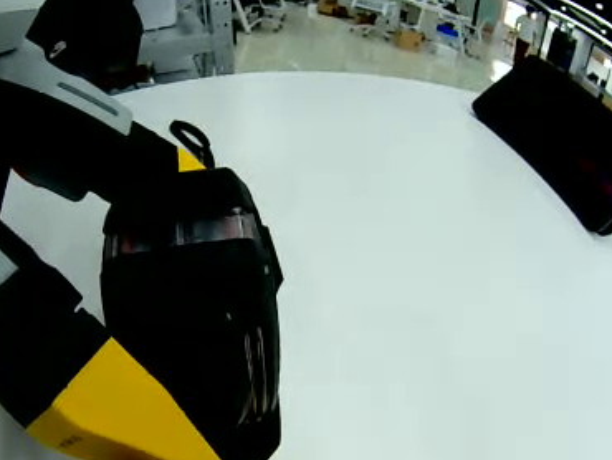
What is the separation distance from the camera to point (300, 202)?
23.7 cm

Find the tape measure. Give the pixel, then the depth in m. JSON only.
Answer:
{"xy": [194, 303], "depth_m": 0.083}

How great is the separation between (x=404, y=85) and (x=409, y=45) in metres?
3.614

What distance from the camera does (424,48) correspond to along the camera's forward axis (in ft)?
11.256

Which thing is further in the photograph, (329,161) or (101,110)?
(329,161)

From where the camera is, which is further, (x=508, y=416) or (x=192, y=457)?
(x=508, y=416)

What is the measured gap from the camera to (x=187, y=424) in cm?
7.1

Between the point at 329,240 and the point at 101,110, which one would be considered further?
the point at 329,240

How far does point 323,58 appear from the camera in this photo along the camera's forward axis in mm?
2667

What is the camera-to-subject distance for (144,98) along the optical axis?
369 millimetres

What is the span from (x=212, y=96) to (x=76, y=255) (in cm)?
24.7

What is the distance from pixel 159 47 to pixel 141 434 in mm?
954

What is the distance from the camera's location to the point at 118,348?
0.065 metres

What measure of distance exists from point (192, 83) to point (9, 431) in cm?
41.3

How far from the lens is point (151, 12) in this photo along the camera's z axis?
0.828 meters

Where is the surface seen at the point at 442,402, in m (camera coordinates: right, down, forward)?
(0.068, 0.076, 0.143)

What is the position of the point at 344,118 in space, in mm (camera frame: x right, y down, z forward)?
(42, -113, 343)

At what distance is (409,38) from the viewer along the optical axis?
333.2cm
